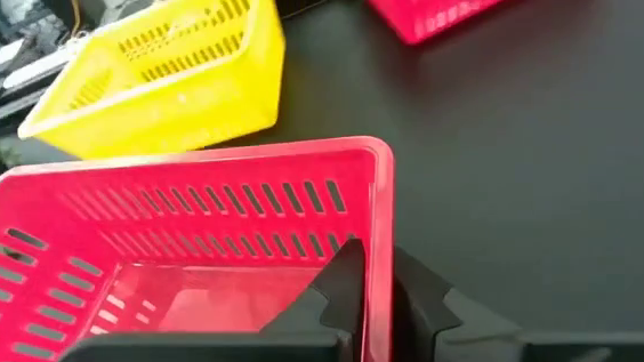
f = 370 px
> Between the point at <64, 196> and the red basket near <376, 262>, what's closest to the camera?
Should be the red basket near <376, 262>.
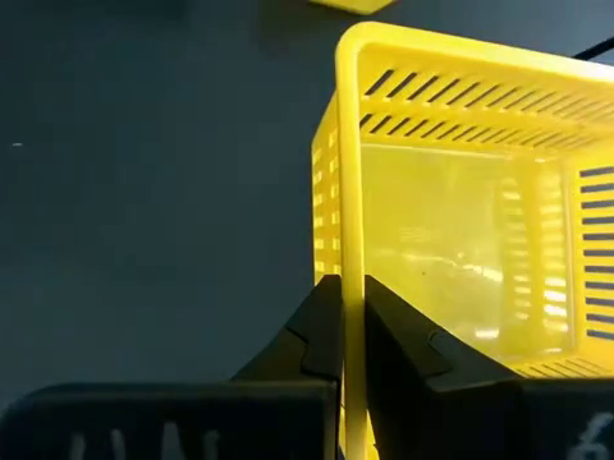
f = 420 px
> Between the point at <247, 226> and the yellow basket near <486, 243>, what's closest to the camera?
Should be the yellow basket near <486, 243>.
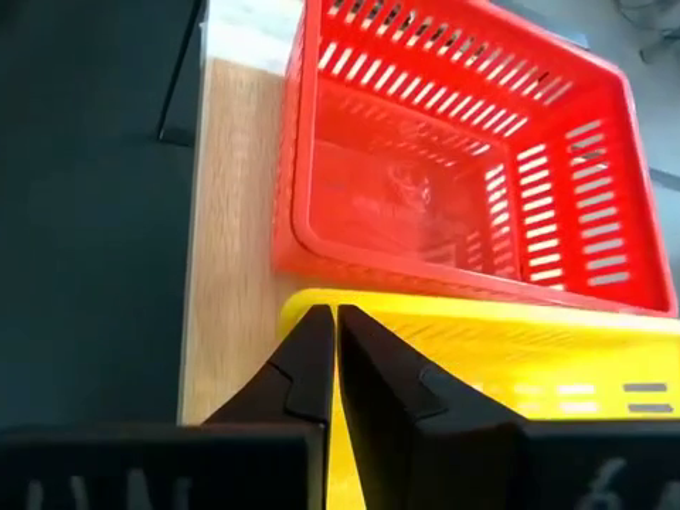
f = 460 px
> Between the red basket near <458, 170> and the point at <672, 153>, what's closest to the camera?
Should be the red basket near <458, 170>.
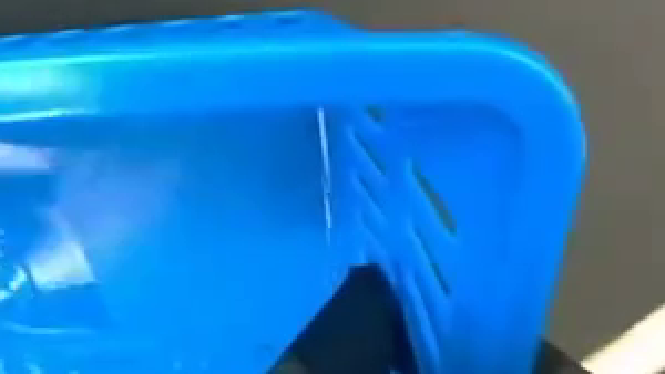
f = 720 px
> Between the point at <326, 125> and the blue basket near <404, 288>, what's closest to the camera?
Should be the blue basket near <404, 288>.
